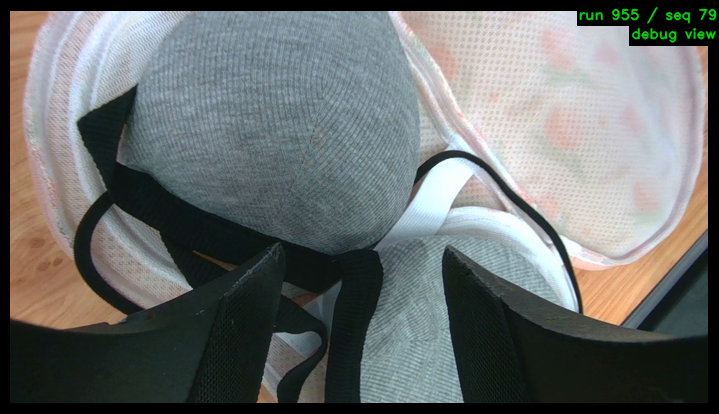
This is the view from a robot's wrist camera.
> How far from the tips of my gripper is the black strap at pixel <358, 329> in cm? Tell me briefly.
Close to 3.3 centimeters.
